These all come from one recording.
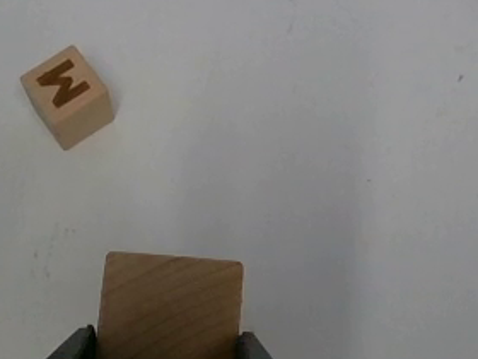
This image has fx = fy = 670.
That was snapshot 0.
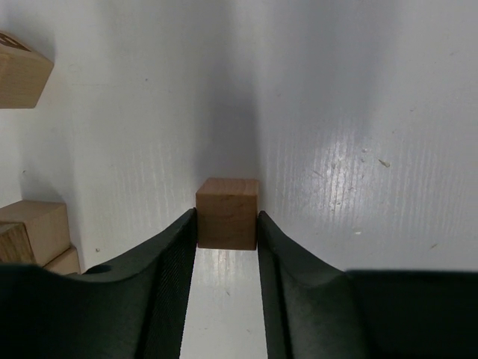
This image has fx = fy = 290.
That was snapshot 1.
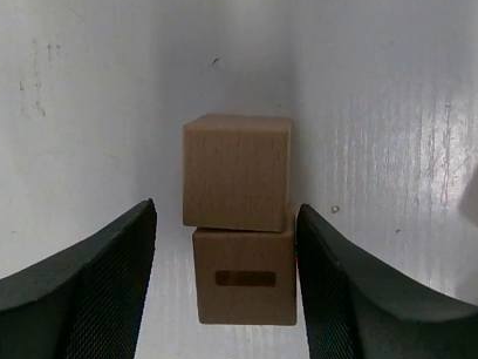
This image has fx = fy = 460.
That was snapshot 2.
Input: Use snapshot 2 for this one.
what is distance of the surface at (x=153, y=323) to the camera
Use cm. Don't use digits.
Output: eighteen centimetres
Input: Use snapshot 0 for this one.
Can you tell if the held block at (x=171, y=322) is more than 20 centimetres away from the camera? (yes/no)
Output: no
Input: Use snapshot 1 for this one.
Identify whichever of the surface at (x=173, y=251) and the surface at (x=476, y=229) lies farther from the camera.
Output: the surface at (x=476, y=229)
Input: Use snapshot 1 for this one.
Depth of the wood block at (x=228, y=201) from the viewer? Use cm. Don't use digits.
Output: fourteen centimetres
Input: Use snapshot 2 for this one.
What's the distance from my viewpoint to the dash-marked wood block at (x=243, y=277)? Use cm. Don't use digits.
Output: fourteen centimetres
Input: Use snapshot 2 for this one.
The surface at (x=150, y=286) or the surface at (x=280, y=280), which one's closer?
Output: the surface at (x=280, y=280)
